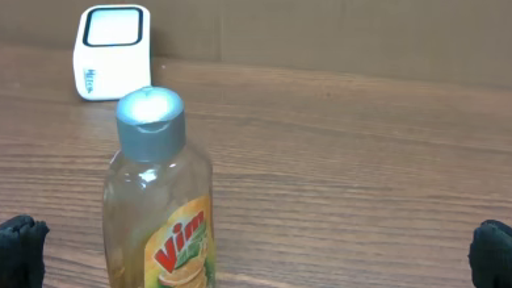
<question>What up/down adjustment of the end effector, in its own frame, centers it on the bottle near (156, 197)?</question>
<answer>down by 2.3 inches</answer>
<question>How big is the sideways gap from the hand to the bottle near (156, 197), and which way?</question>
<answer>left by 2.1 inches</answer>
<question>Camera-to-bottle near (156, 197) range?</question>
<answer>around 7.8 inches</answer>
